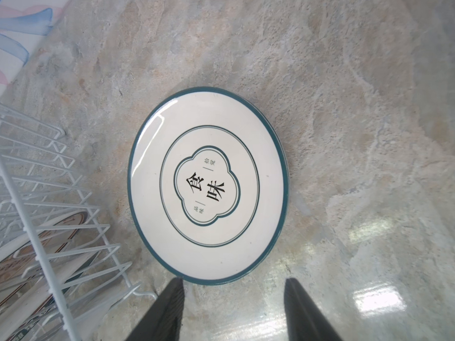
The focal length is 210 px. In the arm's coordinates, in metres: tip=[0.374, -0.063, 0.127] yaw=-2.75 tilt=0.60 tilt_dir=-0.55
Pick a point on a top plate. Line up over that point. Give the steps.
Top plate: at (209, 172)
Going straight down, the gripper lands at: (269, 235)
Gap right in the picture ≈ -0.066 m
Gap up in the picture ≈ 0.051 m
Picture right, in the arm's axes = (cos(yaw), sin(yaw)) = (cos(-2.75), sin(-2.75)) = (-0.924, -0.382)
Picture up, in the arm's axes = (-sin(yaw), cos(yaw)) = (0.382, -0.924)
Move = gap right × picture right + gap up × picture up = -0.066 × (-0.924, -0.382) + 0.051 × (0.382, -0.924) = (0.080, -0.022) m
Target = tip + move = (0.374, -0.063) + (0.080, -0.022) = (0.454, -0.085) m
Length of the move = √(0.080² + (-0.022)²) = 0.083 m
Lined up before moving (within 0.02 m)? 0.083 ≥ 0.02, so no
